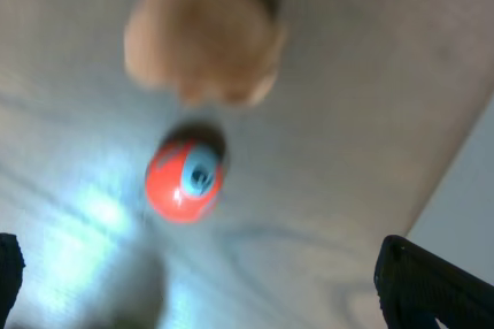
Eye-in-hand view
The width across the orange ball at pixel (184,178) works out to 5.5cm.
Measured point to point, the brown plush toy at pixel (205,36) and the orange ball at pixel (184,178) are 9.9cm apart.
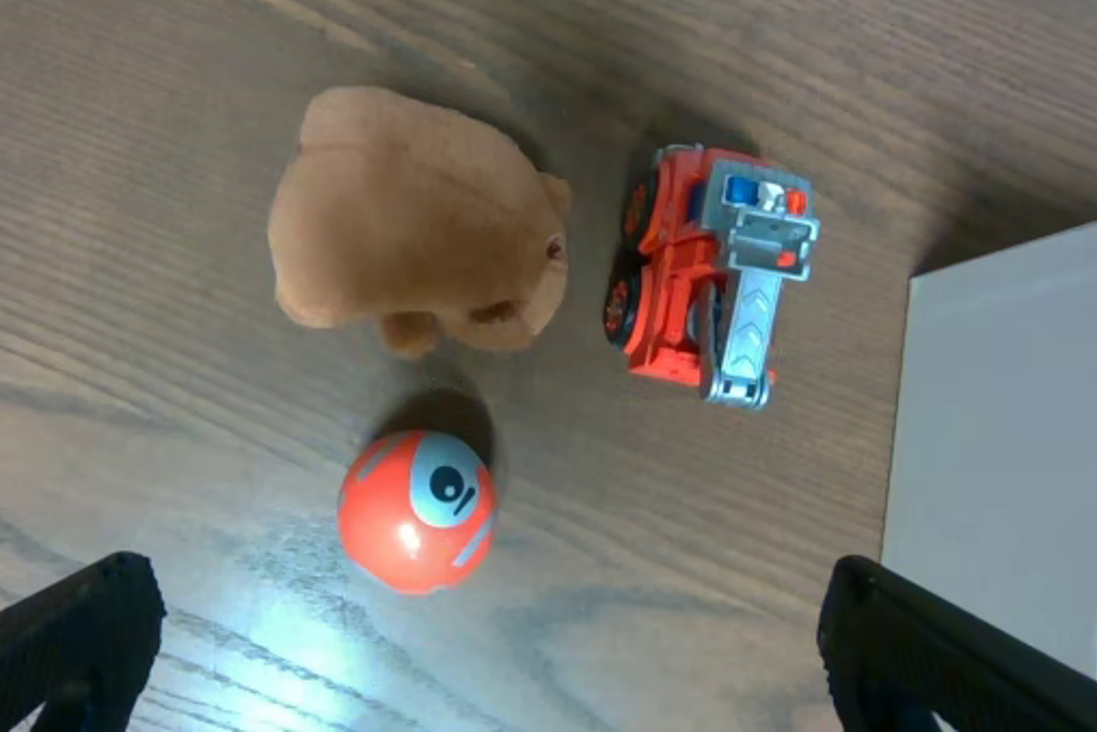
The width across the ball at pixel (415,508) works out to 5.5cm.
Measured point to point, the brown plush toy at pixel (420,212) and the ball at pixel (415,508) are 9.7cm apart.
